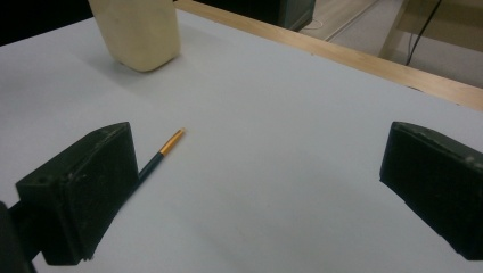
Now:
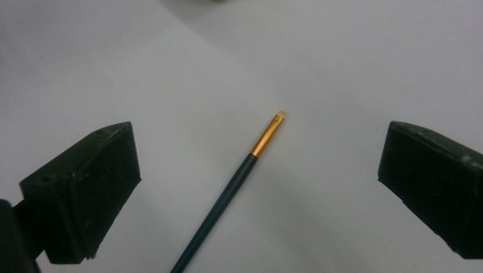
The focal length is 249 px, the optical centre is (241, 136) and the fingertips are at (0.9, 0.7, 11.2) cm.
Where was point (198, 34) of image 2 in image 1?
[131, 92]
